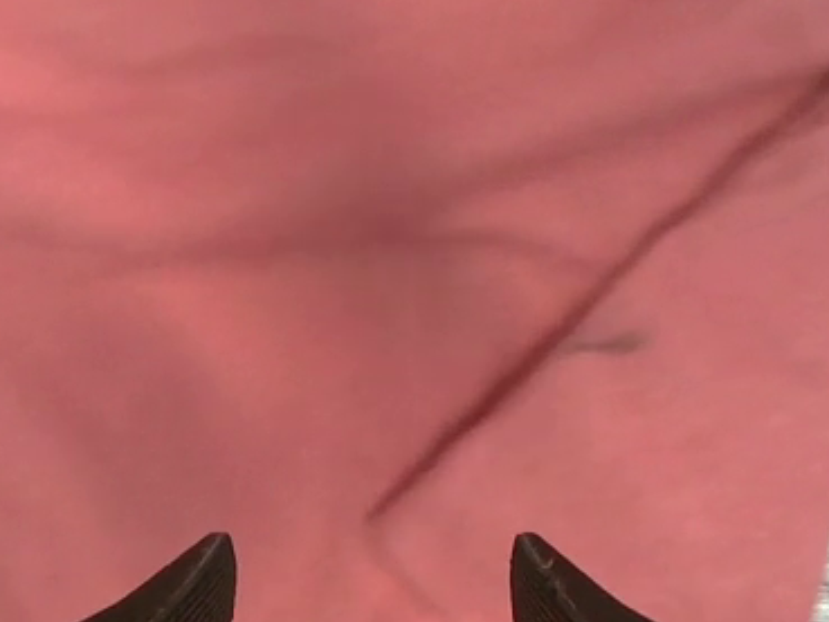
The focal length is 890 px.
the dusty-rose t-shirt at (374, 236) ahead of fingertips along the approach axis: 8 centimeters.
